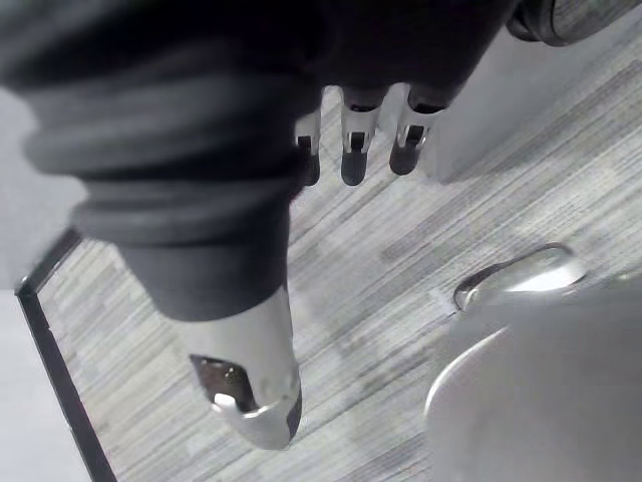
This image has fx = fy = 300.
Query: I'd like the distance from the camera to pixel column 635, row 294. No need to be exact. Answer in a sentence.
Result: Pixel column 635, row 294 has a depth from the camera of 21 cm.
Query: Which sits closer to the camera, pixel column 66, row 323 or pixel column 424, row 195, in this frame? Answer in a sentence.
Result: Checking pixel column 66, row 323 against pixel column 424, row 195, the one with less depth is pixel column 424, row 195.
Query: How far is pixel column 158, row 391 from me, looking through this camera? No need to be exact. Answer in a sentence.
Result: From the look of it, pixel column 158, row 391 is 80 cm from the camera.
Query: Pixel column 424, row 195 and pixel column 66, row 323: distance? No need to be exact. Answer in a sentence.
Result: A string stretched from pixel column 424, row 195 to pixel column 66, row 323 would measure 113 cm.
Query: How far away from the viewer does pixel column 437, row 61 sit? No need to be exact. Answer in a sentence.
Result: Pixel column 437, row 61 is at a depth of 6 cm.
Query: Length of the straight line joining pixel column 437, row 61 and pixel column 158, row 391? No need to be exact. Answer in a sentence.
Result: A string stretched from pixel column 437, row 61 to pixel column 158, row 391 would measure 95 cm.
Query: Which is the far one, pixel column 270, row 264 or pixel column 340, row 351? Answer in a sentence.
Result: Of pixel column 270, row 264 and pixel column 340, row 351, the more distant from the viewpoint is pixel column 340, row 351.
